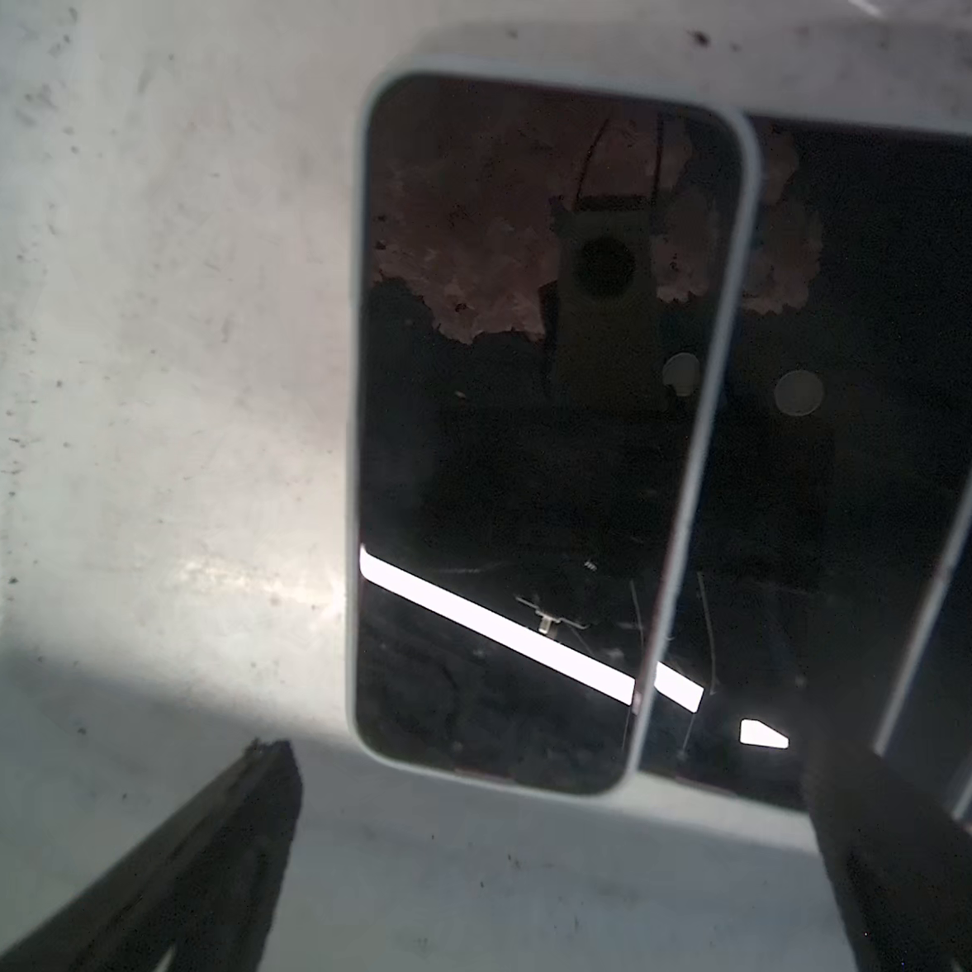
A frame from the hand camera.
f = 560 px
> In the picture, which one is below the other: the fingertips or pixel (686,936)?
Pixel (686,936) appears below the fingertips in the picture.
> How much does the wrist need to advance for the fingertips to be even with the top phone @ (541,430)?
Still 49 mm.
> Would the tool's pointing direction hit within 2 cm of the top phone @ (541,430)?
No
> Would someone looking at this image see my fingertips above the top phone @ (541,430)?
No.
